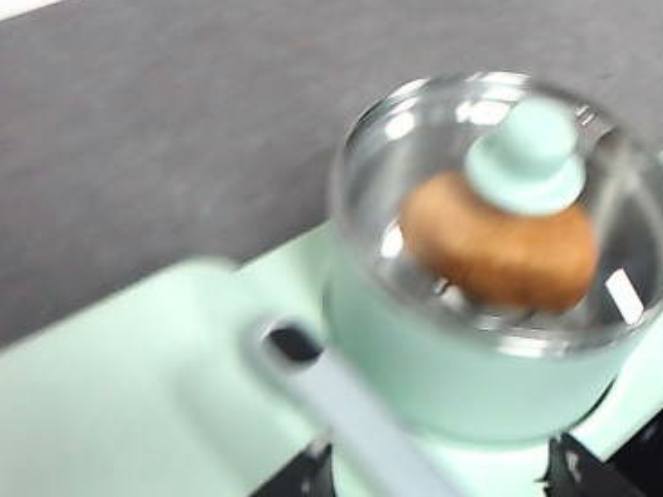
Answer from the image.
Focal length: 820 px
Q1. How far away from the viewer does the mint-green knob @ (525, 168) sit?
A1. 32.5 cm

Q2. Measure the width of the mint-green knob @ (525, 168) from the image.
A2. 4.4 cm

